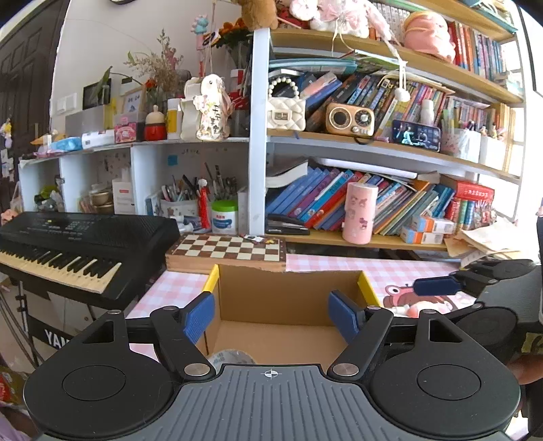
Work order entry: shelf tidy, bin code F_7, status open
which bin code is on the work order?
F_7
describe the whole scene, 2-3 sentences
The gripper's two black jaws are in the foreground, in front of an open box on a table with a checked cloth. An electronic keyboard stands on the left, and a second black robotic device is on the right. Behind the table, white and wooden shelves hold books, plush toys, a vase of flowers and assorted small items.
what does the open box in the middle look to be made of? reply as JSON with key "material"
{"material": "cardboard"}
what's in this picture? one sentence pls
A cluttered room seen past a black gripper, with an open box on a covered table, a keyboard on the left and packed bookshelves behind.
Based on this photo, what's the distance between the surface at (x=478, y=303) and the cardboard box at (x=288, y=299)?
Around 30.8 centimetres, point to point.
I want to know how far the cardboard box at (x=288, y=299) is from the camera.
40.2 centimetres.
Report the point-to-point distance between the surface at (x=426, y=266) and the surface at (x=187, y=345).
Best guess: 75.2 centimetres.
